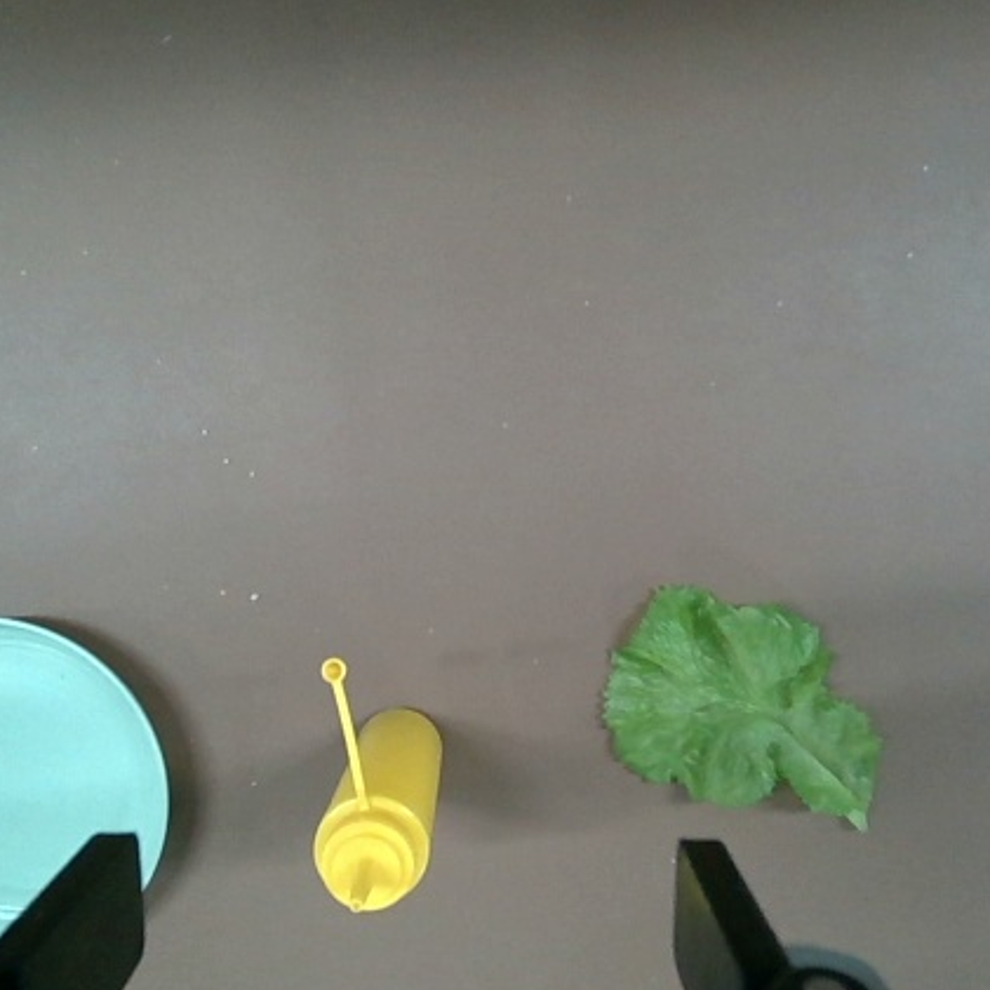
If you read the photo like a line of English text, does the lettuce come before or after the middle? after
If the arm picks up objects in order from the left of the image to the right, which does it grab first, the yellow squeeze bottle located at x=375, y=828 or the lettuce? the yellow squeeze bottle
